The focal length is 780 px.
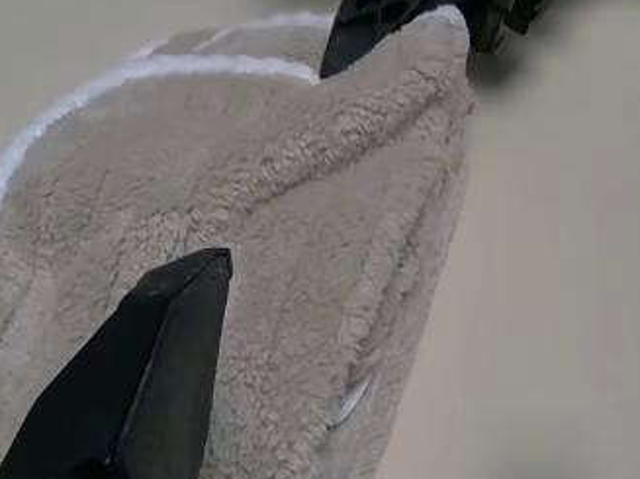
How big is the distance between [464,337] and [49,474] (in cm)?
16.5

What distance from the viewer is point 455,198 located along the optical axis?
266 millimetres

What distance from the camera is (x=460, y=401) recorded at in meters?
0.210

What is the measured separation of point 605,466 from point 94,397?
149 mm

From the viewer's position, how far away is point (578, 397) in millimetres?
207

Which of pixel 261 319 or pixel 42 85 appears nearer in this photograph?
pixel 261 319

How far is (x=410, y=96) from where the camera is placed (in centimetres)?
22.3

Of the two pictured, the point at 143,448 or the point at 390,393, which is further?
the point at 390,393

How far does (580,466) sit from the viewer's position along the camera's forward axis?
19.3 centimetres

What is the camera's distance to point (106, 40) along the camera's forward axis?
1.252 ft

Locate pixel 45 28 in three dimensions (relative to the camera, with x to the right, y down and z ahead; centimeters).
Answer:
(-14.0, -10.8, 39.7)

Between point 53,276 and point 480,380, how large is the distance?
126mm

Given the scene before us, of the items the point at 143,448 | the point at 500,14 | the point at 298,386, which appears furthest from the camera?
the point at 500,14

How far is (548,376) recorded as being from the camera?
213 millimetres

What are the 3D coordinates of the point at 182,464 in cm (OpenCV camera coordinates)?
(-1.7, 2.7, 9.8)

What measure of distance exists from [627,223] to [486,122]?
73 mm

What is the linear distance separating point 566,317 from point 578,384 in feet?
0.077

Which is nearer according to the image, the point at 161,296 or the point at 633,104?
the point at 161,296

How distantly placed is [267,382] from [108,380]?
10.9 centimetres

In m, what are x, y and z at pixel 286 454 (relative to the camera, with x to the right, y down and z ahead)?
(-0.007, 0.050, 0.185)

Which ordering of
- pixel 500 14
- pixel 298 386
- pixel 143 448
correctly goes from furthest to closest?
1. pixel 500 14
2. pixel 298 386
3. pixel 143 448

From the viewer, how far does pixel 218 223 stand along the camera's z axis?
0.720ft

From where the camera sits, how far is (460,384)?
21.4cm
